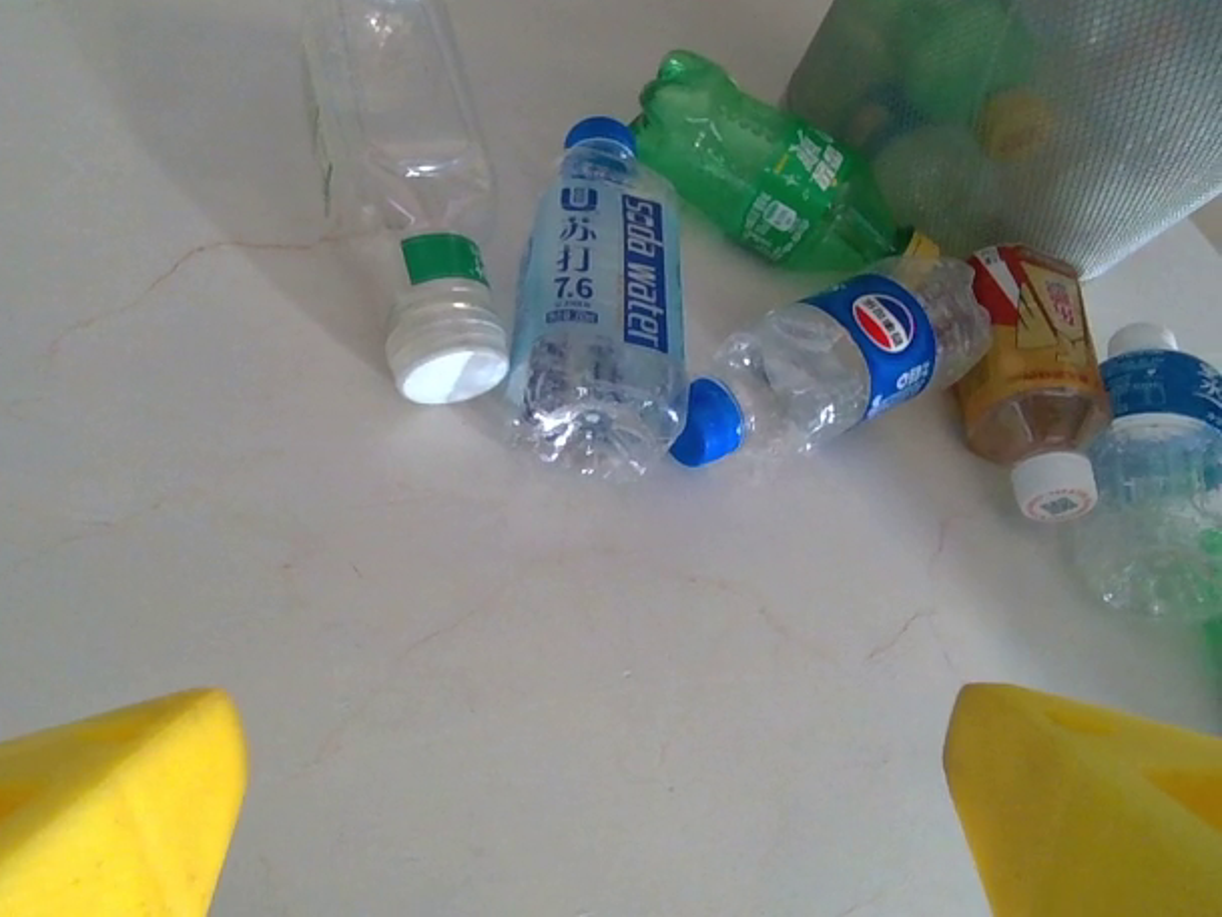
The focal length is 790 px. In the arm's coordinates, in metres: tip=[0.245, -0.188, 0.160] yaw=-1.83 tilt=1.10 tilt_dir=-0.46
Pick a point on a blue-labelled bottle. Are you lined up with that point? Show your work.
Blue-labelled bottle: at (1152, 476)
Spot straight below the gripper: (393, 868)
Error right in the picture ≈ 0.294 m
Error up in the picture ≈ 0.152 m
Picture right, in the arm's axes = (cos(yaw), sin(yaw)) = (cos(-1.83), sin(-1.83)) = (-0.256, -0.967)
Picture up, in the arm's axes = (-sin(yaw), cos(yaw)) = (0.967, -0.256)
Move = error right × picture right + error up × picture up = 0.294 × (-0.256, -0.967) + 0.152 × (0.967, -0.256) = (0.072, -0.323) m
Goal = tip + move = (0.245, -0.188) + (0.072, -0.323) = (0.317, -0.511) m
Length of the move = √(0.072² + (-0.323)²) = 0.331 m
Lined up (within 0.02 m)? 0.331 ≥ 0.02, so no
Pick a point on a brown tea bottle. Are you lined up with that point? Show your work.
Brown tea bottle: at (1032, 356)
Spot straight below the gripper: (393, 868)
Error right in the picture ≈ 0.238 m
Error up in the picture ≈ 0.198 m
Picture right, in the arm's axes = (cos(yaw), sin(yaw)) = (cos(-1.83), sin(-1.83)) = (-0.256, -0.967)
Picture up, in the arm's axes = (-sin(yaw), cos(yaw)) = (0.967, -0.256)
Move = error right × picture right + error up × picture up = 0.238 × (-0.256, -0.967) + 0.198 × (0.967, -0.256) = (0.131, -0.281) m
Goal = tip + move = (0.245, -0.188) + (0.131, -0.281) = (0.376, -0.469) m
Length of the move = √(0.131² + (-0.281)²) = 0.310 m
Lined up (within 0.02 m)? 0.310 ≥ 0.02, so no
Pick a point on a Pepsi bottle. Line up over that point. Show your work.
Pepsi bottle: at (841, 366)
Spot straight below the gripper: (393, 868)
Error right in the picture ≈ 0.134 m
Error up in the picture ≈ 0.164 m
Picture right, in the arm's axes = (cos(yaw), sin(yaw)) = (cos(-1.83), sin(-1.83)) = (-0.256, -0.967)
Picture up, in the arm's axes = (-sin(yaw), cos(yaw)) = (0.967, -0.256)
Move = error right × picture right + error up × picture up = 0.134 × (-0.256, -0.967) + 0.164 × (0.967, -0.256) = (0.124, -0.172) m
Goal = tip + move = (0.245, -0.188) + (0.124, -0.172) = (0.369, -0.360) m
Length of the move = √(0.124² + (-0.172)²) = 0.212 m
Lined up before the move (within 0.02 m)? 0.212 ≥ 0.02, so no
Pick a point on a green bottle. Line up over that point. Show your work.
Green bottle: at (761, 155)
Spot straight below the gripper: (393, 868)
Error right in the picture ≈ 0.116 m
Error up in the picture ≈ 0.279 m
Picture right, in the arm's axes = (cos(yaw), sin(yaw)) = (cos(-1.83), sin(-1.83)) = (-0.256, -0.967)
Picture up, in the arm's axes = (-sin(yaw), cos(yaw)) = (0.967, -0.256)
Move = error right × picture right + error up × picture up = 0.116 × (-0.256, -0.967) + 0.279 × (0.967, -0.256) = (0.240, -0.184) m
Goal = tip + move = (0.245, -0.188) + (0.240, -0.184) = (0.485, -0.372) m
Length of the move = √(0.240² + (-0.184)²) = 0.302 m
Lined up before the move (within 0.02 m)? 0.302 ≥ 0.02, so no
